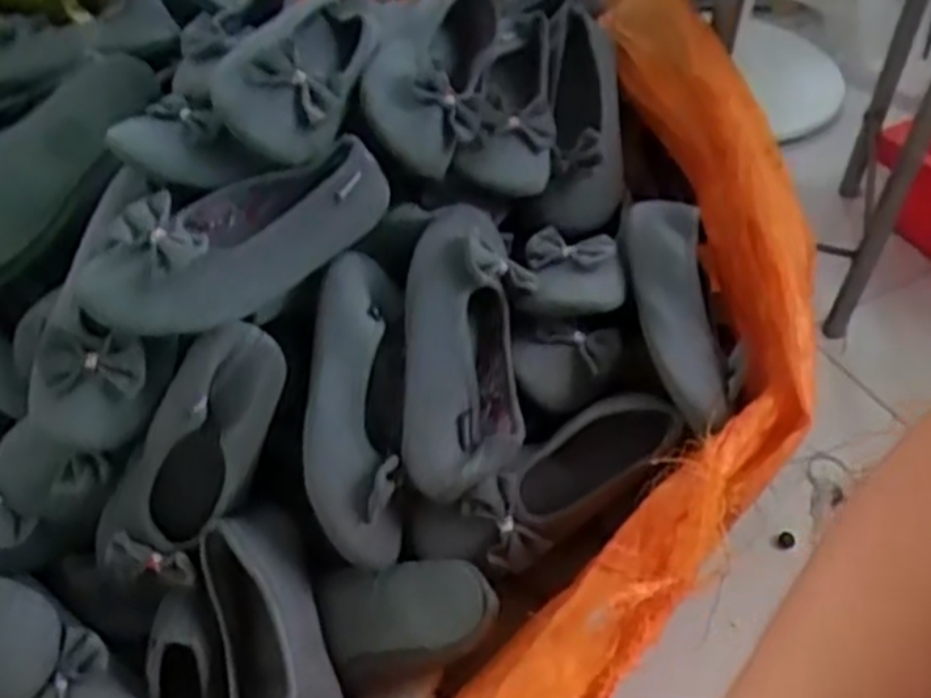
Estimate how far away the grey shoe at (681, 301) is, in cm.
77.1
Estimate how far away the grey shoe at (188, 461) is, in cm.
69.0
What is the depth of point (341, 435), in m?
0.694
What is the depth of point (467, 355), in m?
0.714
